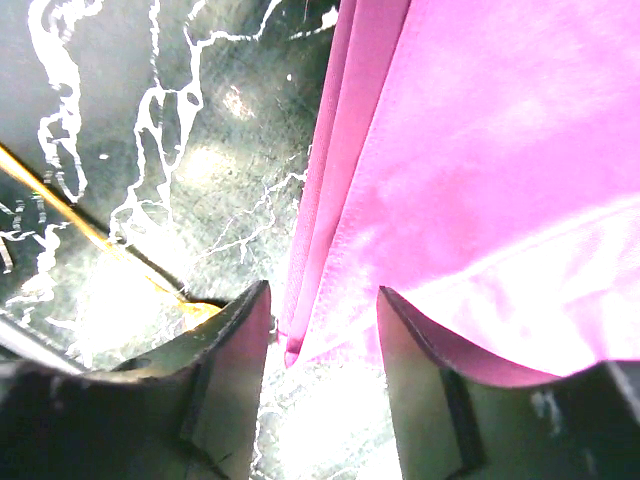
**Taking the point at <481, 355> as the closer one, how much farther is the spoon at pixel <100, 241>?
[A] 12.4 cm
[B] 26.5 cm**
[A]

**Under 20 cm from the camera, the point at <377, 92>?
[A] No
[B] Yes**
[B]

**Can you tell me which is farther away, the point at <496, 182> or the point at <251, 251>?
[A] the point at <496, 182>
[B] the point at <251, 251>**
[B]

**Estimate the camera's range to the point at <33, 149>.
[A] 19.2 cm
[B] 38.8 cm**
[A]

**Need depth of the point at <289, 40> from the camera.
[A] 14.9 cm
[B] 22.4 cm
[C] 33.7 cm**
[A]

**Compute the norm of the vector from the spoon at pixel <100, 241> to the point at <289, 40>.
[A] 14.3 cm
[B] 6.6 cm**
[A]

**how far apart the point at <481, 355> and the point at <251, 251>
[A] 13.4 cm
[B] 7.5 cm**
[A]

